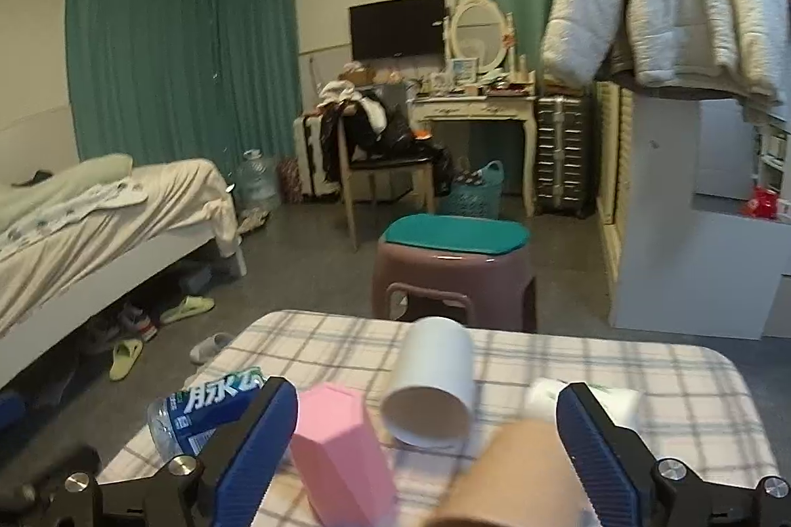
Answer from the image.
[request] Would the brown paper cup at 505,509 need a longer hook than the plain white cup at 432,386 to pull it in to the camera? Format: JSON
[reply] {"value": "no"}
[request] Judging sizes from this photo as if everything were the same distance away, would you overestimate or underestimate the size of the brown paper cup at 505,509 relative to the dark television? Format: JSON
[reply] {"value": "overestimate"}
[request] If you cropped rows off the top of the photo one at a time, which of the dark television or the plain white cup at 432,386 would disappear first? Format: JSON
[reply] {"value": "the dark television"}
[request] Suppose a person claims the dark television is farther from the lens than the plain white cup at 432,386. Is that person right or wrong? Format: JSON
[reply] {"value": "right"}
